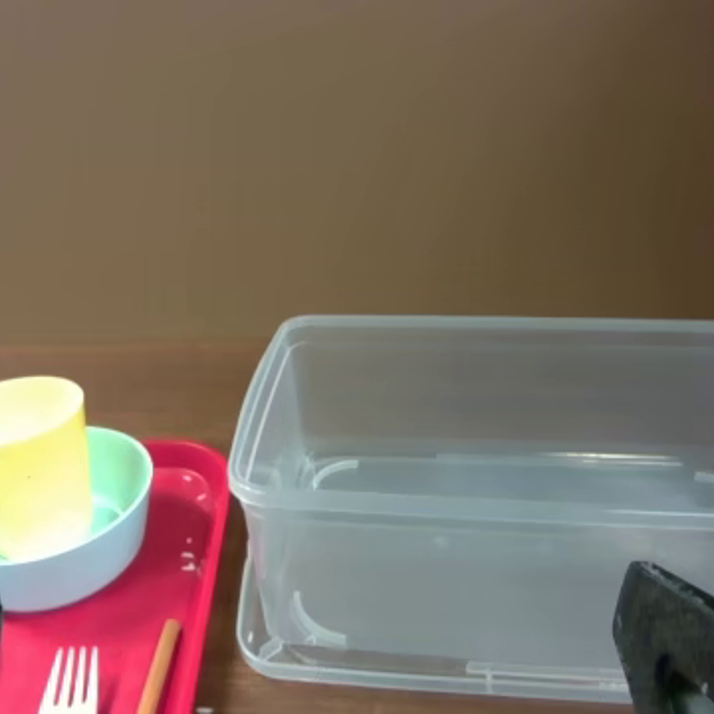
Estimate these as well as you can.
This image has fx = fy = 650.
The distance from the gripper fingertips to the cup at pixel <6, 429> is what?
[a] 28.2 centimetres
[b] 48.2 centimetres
a
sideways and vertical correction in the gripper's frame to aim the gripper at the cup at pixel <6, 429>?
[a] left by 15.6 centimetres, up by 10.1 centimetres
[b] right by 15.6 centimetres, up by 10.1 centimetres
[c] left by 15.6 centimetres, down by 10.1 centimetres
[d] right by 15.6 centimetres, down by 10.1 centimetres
c
